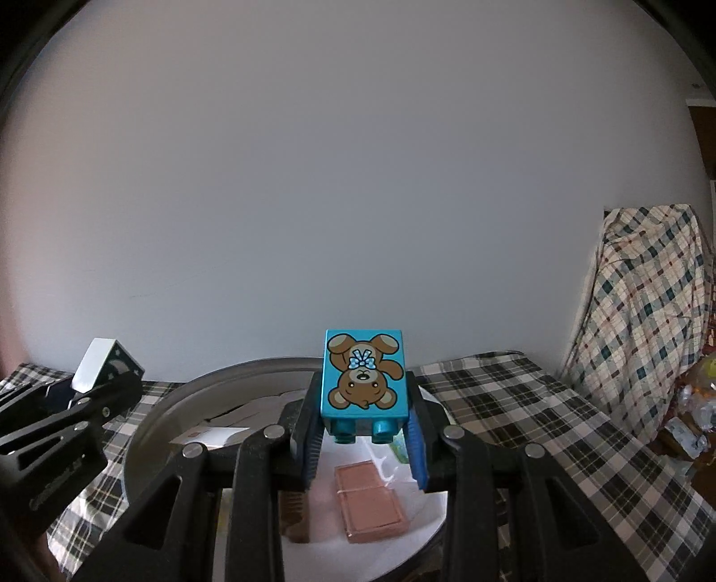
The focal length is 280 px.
(1) which one closer to camera, the point at (362, 70) or the point at (511, 188)?
Solution: the point at (362, 70)
(2) which one closer to camera, the point at (446, 325) or the point at (165, 262)?
Solution: the point at (165, 262)
(3) What's the z-distance of the point at (485, 98) from the camera? Roughly is fine. Write numbers in words.
Solution: two hundred ninety-nine millimetres
